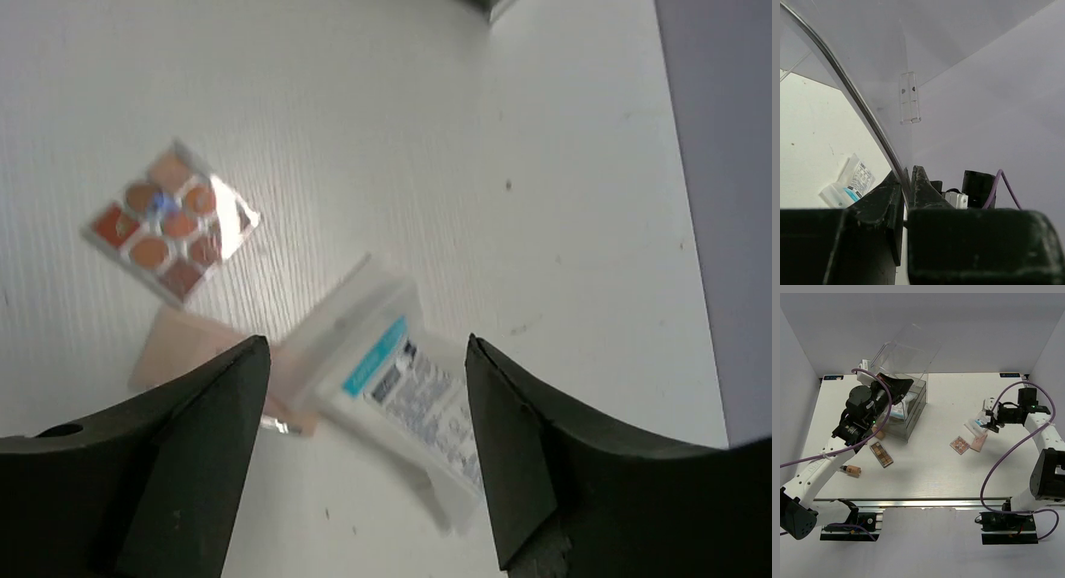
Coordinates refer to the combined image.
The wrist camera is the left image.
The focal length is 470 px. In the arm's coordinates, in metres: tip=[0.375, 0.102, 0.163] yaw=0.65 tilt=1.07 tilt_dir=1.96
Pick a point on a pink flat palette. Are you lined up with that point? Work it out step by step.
Pink flat palette: pixel (182, 354)
Going straight down, the gripper lands at: (266, 350)
Offset right in the image ≈ -0.046 m
Offset up in the image ≈ -0.003 m
Image right, in the arm's axes = (cos(yaw), sin(yaw)) = (cos(0.65), sin(0.65)) = (0.796, 0.605)
Image up, in the arm's axes = (-sin(yaw), cos(yaw)) = (-0.605, 0.796)
Move = offset right × image right + offset up × image up = -0.046 × (0.796, 0.605) + (-0.003) × (-0.605, 0.796) = (-0.035, -0.030) m
Goal = tip + move = (0.375, 0.102) + (-0.035, -0.030) = (0.340, 0.072) m
Length of the move = √((-0.035)² + (-0.030)²) = 0.046 m
Lined up (within 0.02 m)? 0.046 ≥ 0.02, so no
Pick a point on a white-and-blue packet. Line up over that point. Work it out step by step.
White-and-blue packet: pixel (398, 390)
Going straight down, the gripper lands at: (266, 350)
Offset right in the image ≈ 0.065 m
Offset up in the image ≈ -0.022 m
Image right, in the arm's axes = (cos(yaw), sin(yaw)) = (cos(0.65), sin(0.65)) = (0.796, 0.605)
Image up, in the arm's axes = (-sin(yaw), cos(yaw)) = (-0.605, 0.796)
Move = offset right × image right + offset up × image up = 0.065 × (0.796, 0.605) + (-0.022) × (-0.605, 0.796) = (0.065, 0.022) m
Goal = tip + move = (0.375, 0.102) + (0.065, 0.022) = (0.440, 0.124) m
Length of the move = √(0.065² + 0.022²) = 0.069 m
Lined up already (within 0.02 m)? 0.069 ≥ 0.02, so no
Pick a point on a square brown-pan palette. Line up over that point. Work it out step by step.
Square brown-pan palette: pixel (173, 222)
Going straight down, the gripper lands at: (266, 350)
Offset right in the image ≈ -0.055 m
Offset up in the image ≈ 0.071 m
Image right, in the arm's axes = (cos(yaw), sin(yaw)) = (cos(0.65), sin(0.65)) = (0.796, 0.605)
Image up, in the arm's axes = (-sin(yaw), cos(yaw)) = (-0.605, 0.796)
Move = offset right × image right + offset up × image up = -0.055 × (0.796, 0.605) + 0.071 × (-0.605, 0.796) = (-0.087, 0.023) m
Goal = tip + move = (0.375, 0.102) + (-0.087, 0.023) = (0.288, 0.125) m
Length of the move = √((-0.087)² + 0.023²) = 0.090 m
Lined up already (within 0.02 m)? 0.090 ≥ 0.02, so no
